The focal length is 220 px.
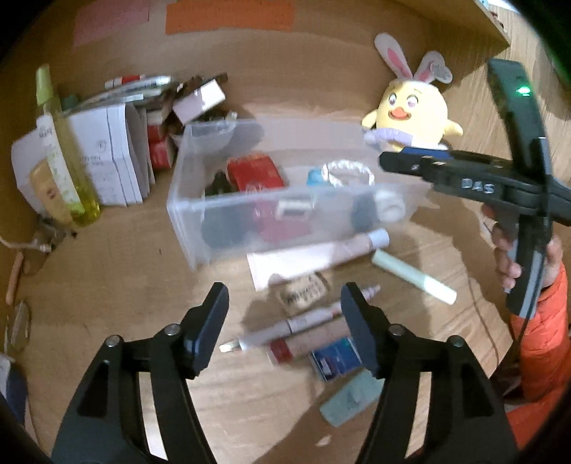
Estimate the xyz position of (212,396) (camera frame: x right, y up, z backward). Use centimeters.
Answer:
(-5.1, -11.7, -11.5)

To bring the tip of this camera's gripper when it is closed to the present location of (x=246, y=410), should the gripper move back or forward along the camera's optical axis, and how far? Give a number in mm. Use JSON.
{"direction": "back", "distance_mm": 19}

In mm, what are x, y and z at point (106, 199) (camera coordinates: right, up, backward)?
(-240, 41, -220)

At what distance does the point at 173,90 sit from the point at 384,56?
0.39 metres

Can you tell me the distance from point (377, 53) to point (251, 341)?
51.6 cm

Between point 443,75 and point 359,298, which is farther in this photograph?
point 443,75

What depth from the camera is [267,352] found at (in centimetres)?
14.5

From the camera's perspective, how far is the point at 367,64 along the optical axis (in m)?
0.33

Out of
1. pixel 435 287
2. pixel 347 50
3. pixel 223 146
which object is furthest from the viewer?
pixel 347 50

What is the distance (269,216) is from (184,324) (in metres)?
0.11

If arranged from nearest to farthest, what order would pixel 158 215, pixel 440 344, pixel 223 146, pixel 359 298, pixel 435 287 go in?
pixel 440 344, pixel 359 298, pixel 435 287, pixel 158 215, pixel 223 146

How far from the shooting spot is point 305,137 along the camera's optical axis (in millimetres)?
291

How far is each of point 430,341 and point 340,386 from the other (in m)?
0.10

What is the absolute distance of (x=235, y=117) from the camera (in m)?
0.30

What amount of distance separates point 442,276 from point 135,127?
400mm

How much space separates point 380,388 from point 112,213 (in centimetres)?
33.9

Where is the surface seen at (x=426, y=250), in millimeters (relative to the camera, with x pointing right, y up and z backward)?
(177, -25, -233)

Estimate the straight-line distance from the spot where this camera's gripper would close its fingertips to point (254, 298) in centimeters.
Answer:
5.6

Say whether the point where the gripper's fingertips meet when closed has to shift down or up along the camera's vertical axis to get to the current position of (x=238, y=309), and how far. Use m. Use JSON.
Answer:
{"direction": "down", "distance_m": 0.029}

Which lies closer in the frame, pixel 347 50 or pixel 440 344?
pixel 440 344

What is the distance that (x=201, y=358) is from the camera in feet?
0.22

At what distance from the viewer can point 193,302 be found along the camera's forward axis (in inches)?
6.51

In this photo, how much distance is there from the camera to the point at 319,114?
39.5 centimetres

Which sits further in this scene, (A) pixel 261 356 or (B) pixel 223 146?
(B) pixel 223 146

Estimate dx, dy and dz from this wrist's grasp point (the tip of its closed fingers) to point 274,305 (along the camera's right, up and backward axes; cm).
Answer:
(-0.9, -2.7, -4.2)

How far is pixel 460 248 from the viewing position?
0.787 feet

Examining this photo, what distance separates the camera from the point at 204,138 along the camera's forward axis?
0.821 ft
